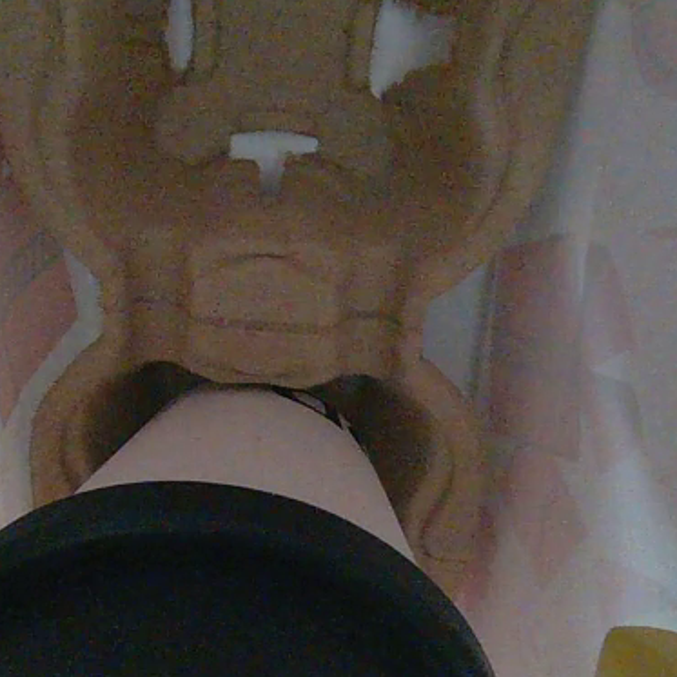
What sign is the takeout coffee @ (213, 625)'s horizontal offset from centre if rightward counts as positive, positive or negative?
Negative
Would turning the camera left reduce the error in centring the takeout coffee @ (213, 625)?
Yes
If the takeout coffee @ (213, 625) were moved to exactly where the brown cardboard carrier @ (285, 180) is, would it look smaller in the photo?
Yes
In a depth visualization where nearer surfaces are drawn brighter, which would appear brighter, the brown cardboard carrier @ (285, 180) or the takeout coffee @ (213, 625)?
The takeout coffee
